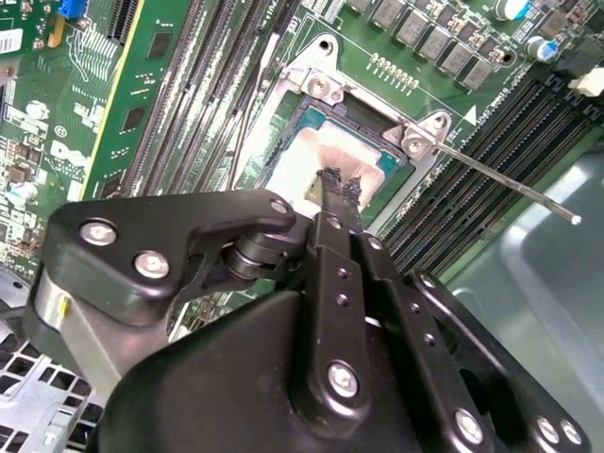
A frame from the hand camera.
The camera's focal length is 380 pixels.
Quick one: the spot at <109, 42> nearer the lens than the spot at <459, 347>? no
Given the cpu at <307, 160> and the spot at <45, 265>, return the one closer to the camera. the spot at <45, 265>
closer to camera: the spot at <556, 146> or the spot at <478, 383>? the spot at <478, 383>
